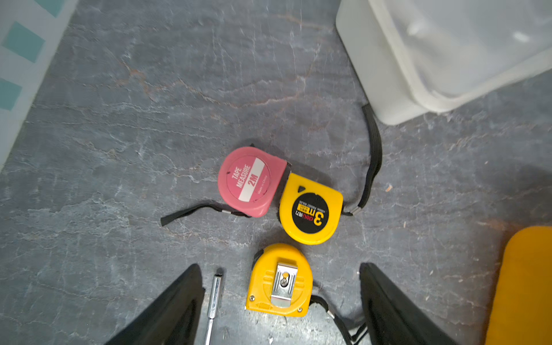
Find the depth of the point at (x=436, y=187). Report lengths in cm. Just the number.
21.4
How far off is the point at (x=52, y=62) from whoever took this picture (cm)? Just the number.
20.6
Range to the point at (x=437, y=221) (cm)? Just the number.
21.0
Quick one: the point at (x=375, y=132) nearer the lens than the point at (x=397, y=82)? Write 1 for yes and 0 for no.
0
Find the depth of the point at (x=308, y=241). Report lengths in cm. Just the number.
17.5
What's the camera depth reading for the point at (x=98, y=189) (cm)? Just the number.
19.5
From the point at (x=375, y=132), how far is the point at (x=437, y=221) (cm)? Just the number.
11.3
